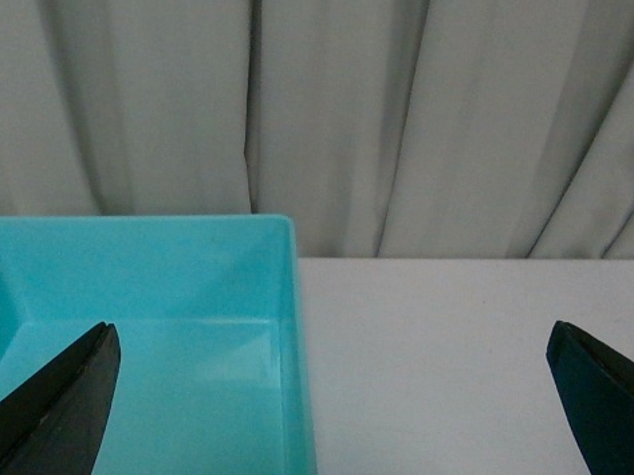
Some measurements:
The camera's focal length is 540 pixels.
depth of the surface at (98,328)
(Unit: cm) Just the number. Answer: 9.2
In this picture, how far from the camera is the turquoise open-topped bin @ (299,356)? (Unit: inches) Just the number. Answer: 11.2
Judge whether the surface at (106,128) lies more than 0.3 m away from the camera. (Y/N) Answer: Y.
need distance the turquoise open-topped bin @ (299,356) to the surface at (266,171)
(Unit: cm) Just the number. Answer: 22.8
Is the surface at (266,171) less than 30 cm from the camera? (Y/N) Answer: N.
